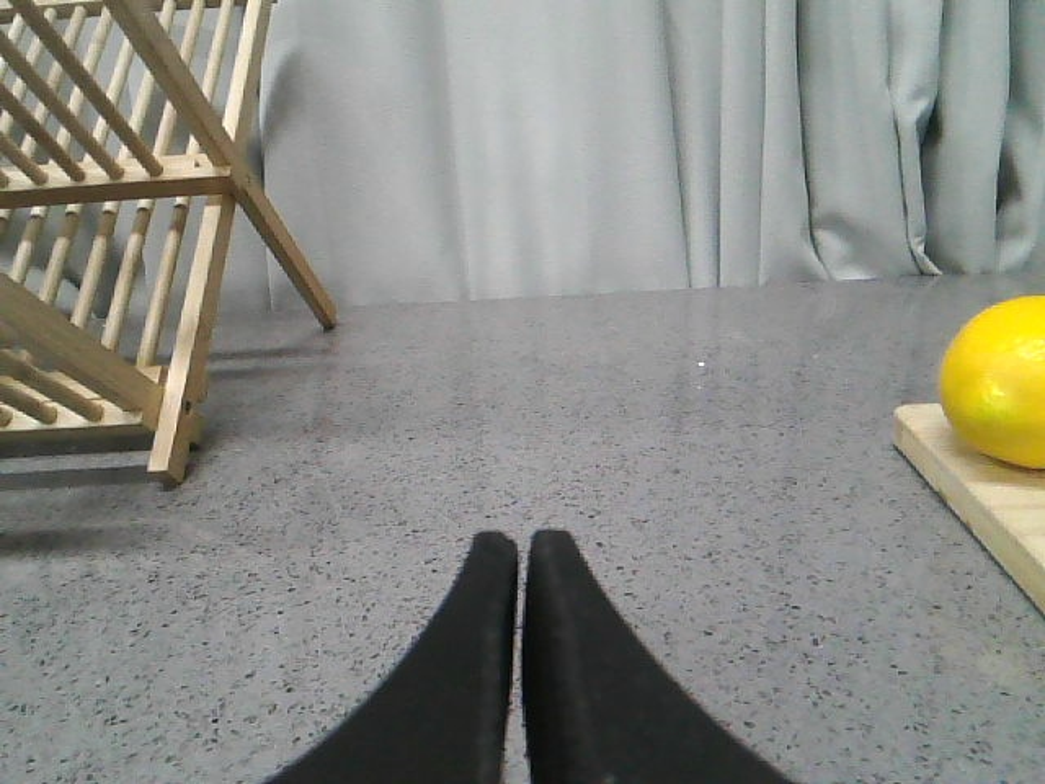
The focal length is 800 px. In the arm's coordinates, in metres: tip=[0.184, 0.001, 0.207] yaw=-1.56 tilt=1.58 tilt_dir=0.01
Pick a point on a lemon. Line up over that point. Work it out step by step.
Lemon: pixel (1000, 381)
Where the gripper would land: below the picture
Offset right in the picture ≈ 0.171 m
Offset up in the picture ≈ 0.174 m
Picture right, in the arm's axes = (cos(yaw), sin(yaw)) = (cos(-1.56), sin(-1.56)) = (0.011, -1.000)
Picture up, in the arm's axes = (-sin(yaw), cos(yaw)) = (1.000, 0.011)
Move = offset right · picture right + offset up · picture up = 0.171 · (0.011, -1.000) + 0.174 · (1.000, 0.011) = (0.176, -0.169) m
Target = tip + move = (0.184, 0.001) + (0.176, -0.169) = (0.360, -0.168) m
Distance to move = √(0.176² + (-0.169)²) = 0.244 m
Lined up before moving (within 0.02 m)? 0.244 ≥ 0.02, so no
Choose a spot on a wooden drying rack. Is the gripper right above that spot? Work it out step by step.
Wooden drying rack: pixel (134, 193)
Where the gripper would land: below the picture
Offset right in the picture ≈ -0.219 m
Offset up in the picture ≈ 0.376 m
Picture right, in the arm's axes = (cos(yaw), sin(yaw)) = (cos(-1.56), sin(-1.56)) = (0.011, -1.000)
Picture up, in the arm's axes = (-sin(yaw), cos(yaw)) = (1.000, 0.011)
Move = offset right · picture right + offset up · picture up = -0.219 · (0.011, -1.000) + 0.376 · (1.000, 0.011) = (0.374, 0.223) m
Target = tip + move = (0.184, 0.001) + (0.374, 0.223) = (0.558, 0.224) m
Distance to move = √(0.374² + 0.223²) = 0.435 m
Lined up (within 0.02 m)? 0.435 ≥ 0.02, so no
